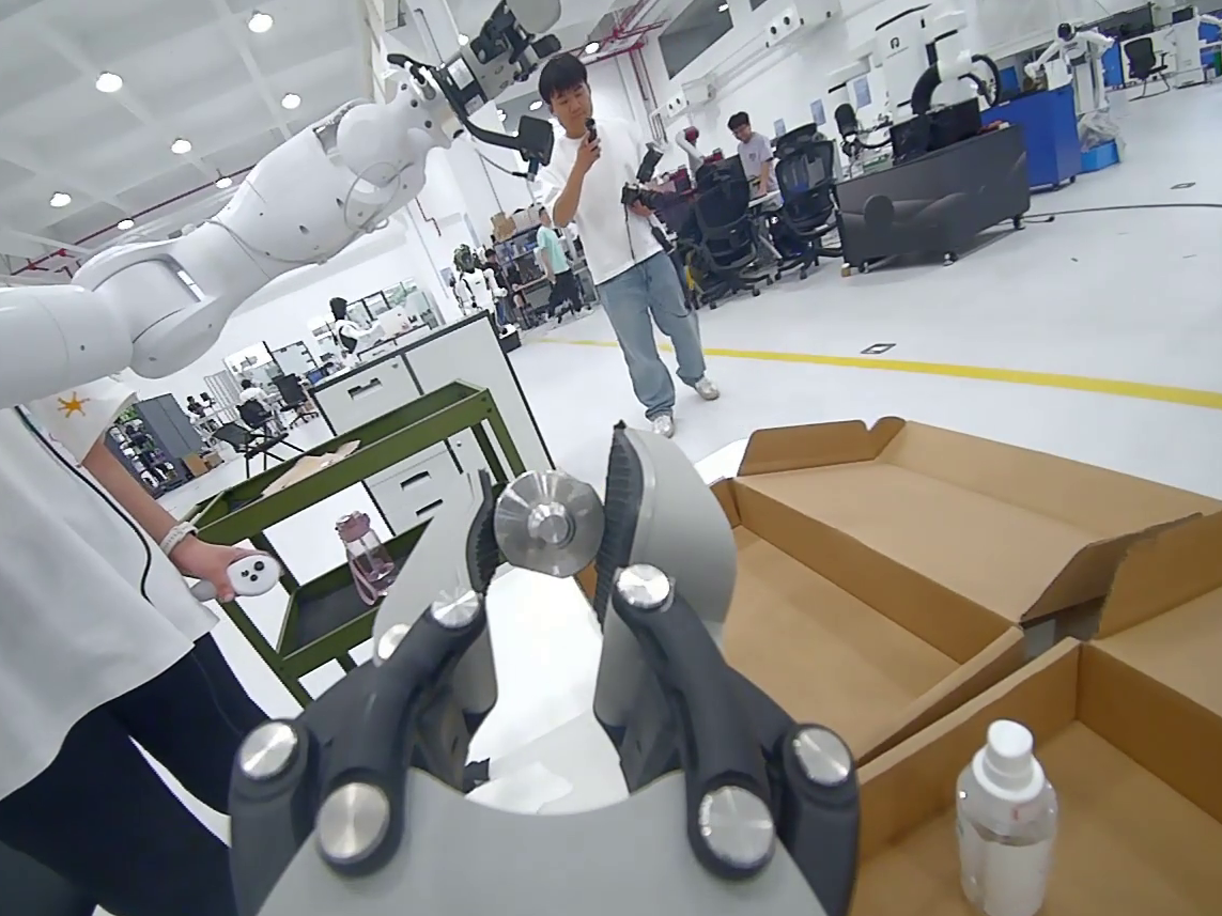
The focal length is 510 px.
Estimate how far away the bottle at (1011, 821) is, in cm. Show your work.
Actual span: about 3.9 cm
Endpoints: (956, 821), (1057, 821)
Span in pixels = 1057 - 956 = 101 px
Distance = focal length * actual span / span in pixels = 510 * 3.9 / 101 = 19.7 cm
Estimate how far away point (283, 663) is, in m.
1.055
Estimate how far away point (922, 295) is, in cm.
251.6
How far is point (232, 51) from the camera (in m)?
4.350
